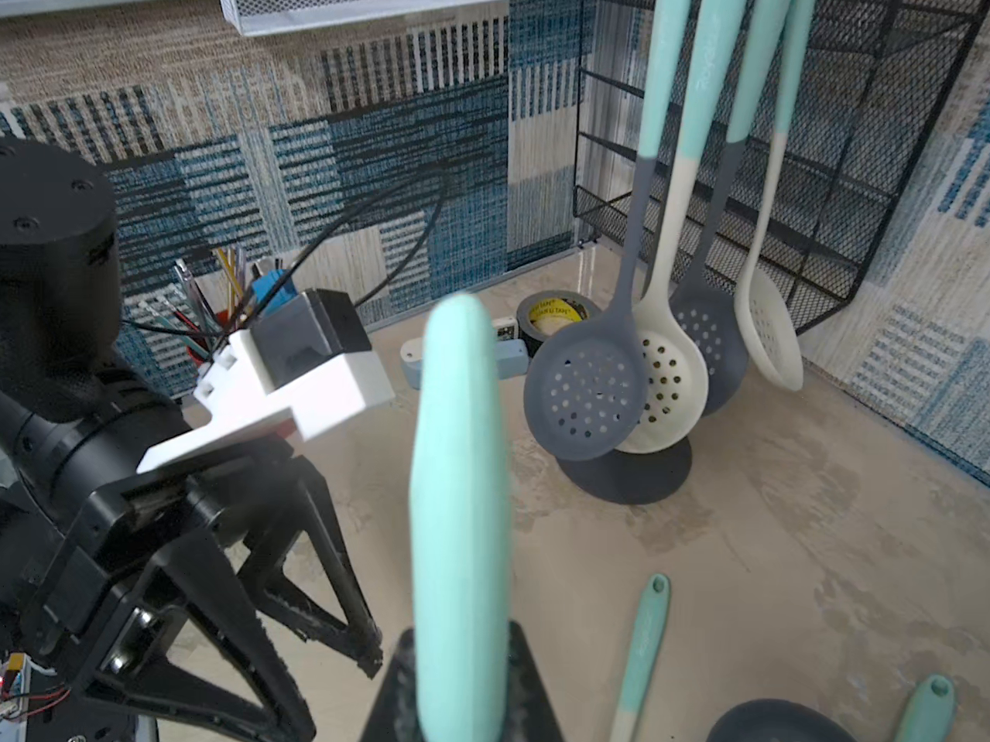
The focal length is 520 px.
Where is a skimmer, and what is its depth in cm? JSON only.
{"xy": [459, 472], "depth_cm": 6.8}
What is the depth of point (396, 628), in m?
0.433
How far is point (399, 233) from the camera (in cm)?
74.7
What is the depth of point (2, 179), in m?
0.185
